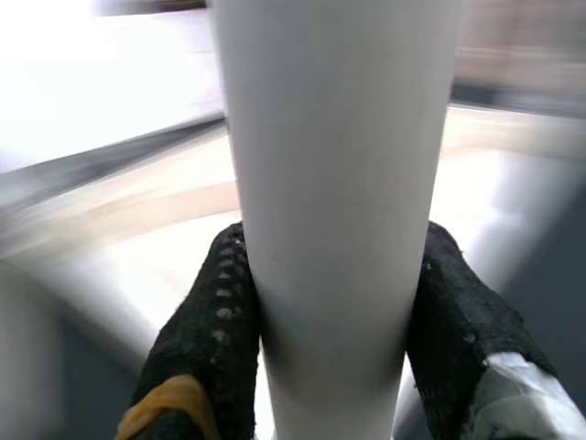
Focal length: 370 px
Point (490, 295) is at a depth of 64 millimeters.
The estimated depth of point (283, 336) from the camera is 71 millimeters.
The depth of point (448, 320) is 63 millimeters.
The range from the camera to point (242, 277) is 71 millimeters.
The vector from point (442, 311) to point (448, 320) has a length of 2 millimeters.
